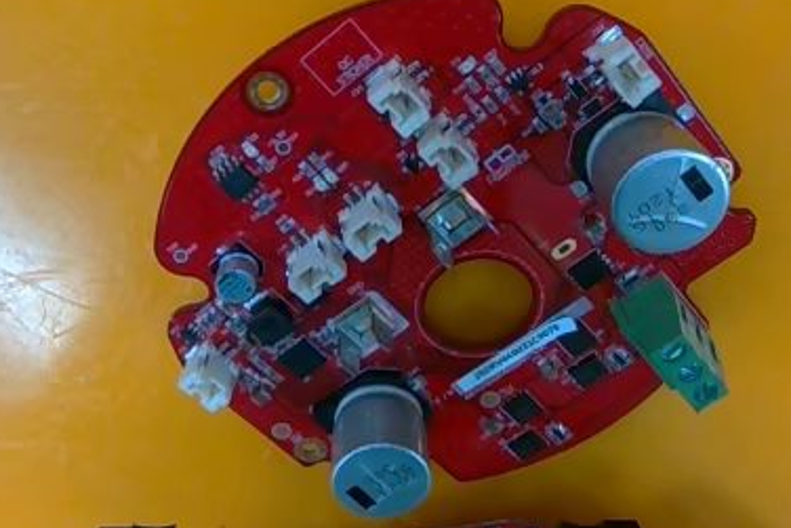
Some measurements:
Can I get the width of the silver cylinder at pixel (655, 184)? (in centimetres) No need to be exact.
roughly 2 centimetres
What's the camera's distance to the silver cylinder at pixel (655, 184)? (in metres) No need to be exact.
roughly 0.11 metres
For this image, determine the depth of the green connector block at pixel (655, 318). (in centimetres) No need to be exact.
roughly 13 centimetres
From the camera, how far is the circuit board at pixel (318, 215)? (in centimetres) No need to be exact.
roughly 13 centimetres
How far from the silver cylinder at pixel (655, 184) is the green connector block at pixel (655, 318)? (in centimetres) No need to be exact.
roughly 3 centimetres
